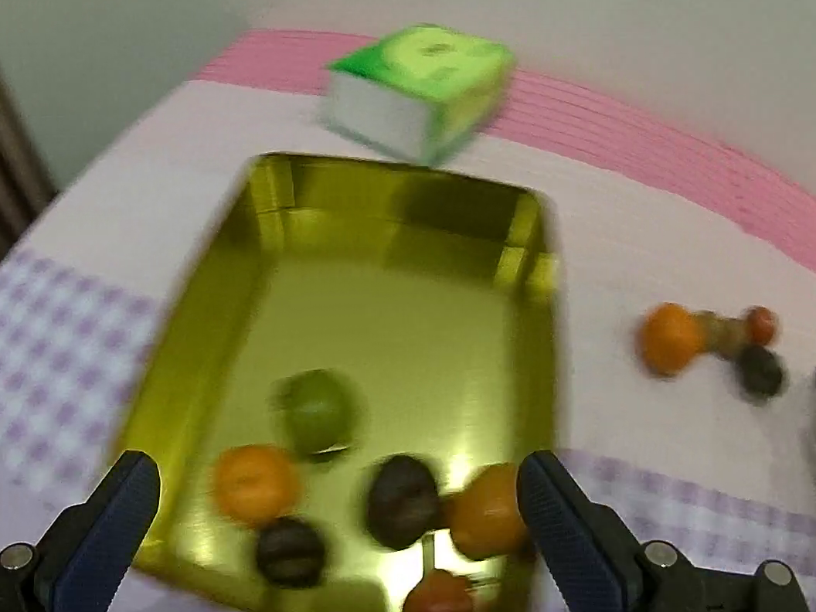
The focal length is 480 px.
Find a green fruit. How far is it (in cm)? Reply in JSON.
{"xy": [317, 412], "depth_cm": 20.2}
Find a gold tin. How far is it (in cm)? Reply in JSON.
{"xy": [280, 231], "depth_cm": 30.2}
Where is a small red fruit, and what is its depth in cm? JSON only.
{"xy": [438, 605], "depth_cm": 15.8}
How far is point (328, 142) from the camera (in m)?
0.360
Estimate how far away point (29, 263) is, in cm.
30.1
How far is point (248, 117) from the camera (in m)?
0.387
